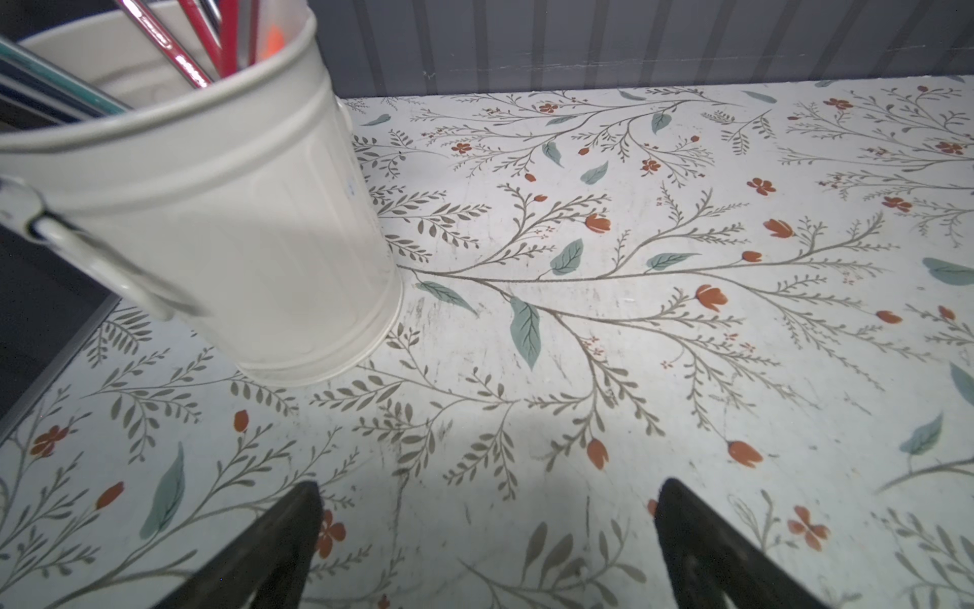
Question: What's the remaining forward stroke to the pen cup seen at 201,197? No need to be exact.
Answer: 0.03 meters.

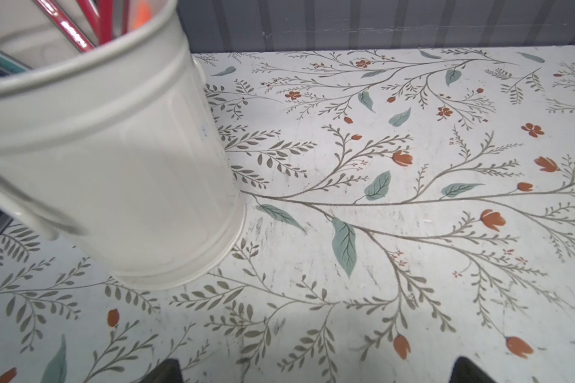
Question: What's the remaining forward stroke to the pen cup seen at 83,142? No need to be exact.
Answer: 0.03 meters.

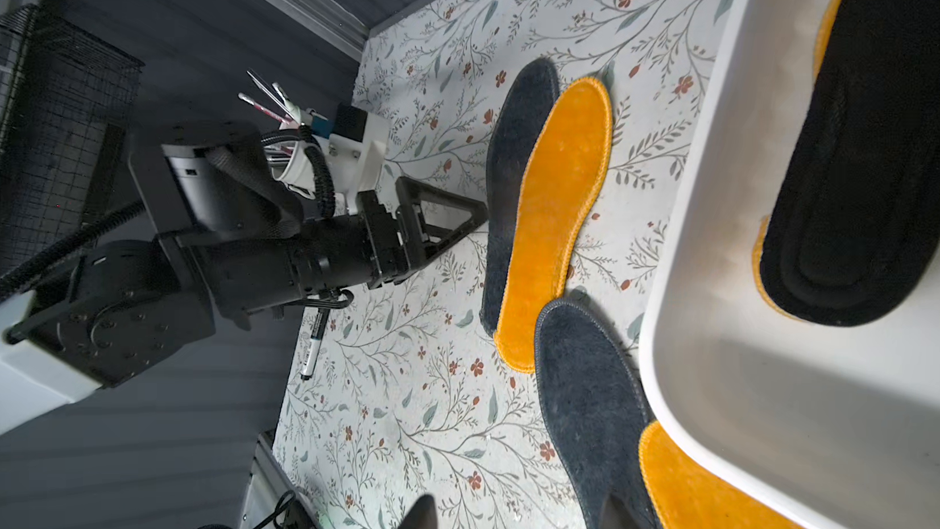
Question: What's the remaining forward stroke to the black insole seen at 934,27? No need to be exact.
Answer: 0.15 meters.

